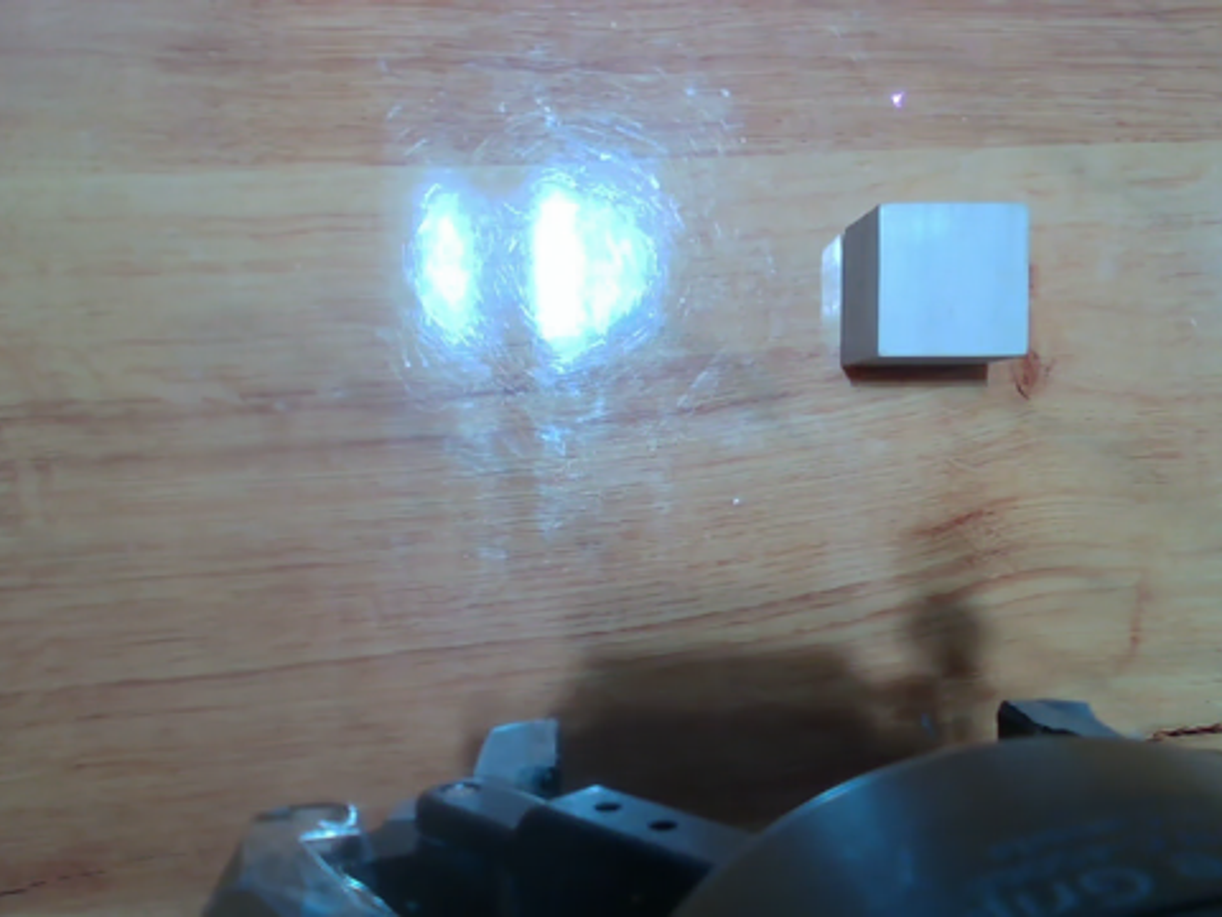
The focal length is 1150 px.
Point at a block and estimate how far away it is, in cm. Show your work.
Pixel: (938, 255)
Edge pixels: (843, 285), (1027, 285)
Apparent span = 1027 - 843 = 184 px
Physical span ≈ 6.0 cm
Distance = focal length × physical span / apparent span = 1150 × 6.0 / 184 = 37.5 cm
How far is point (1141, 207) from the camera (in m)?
0.425
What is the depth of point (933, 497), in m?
0.427
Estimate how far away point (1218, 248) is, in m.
0.425
